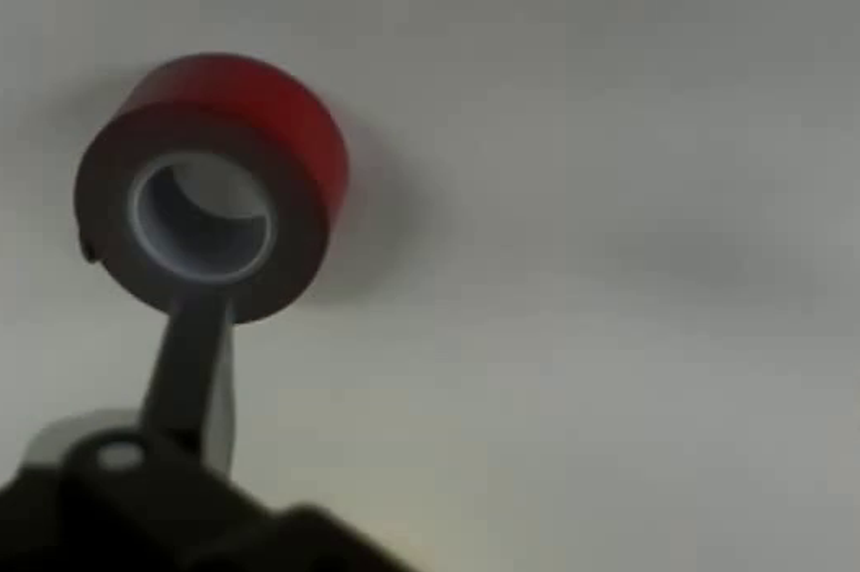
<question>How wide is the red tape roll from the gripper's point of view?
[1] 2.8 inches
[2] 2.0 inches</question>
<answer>[2]</answer>
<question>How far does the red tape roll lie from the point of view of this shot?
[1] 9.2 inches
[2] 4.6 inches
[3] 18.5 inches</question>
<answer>[1]</answer>
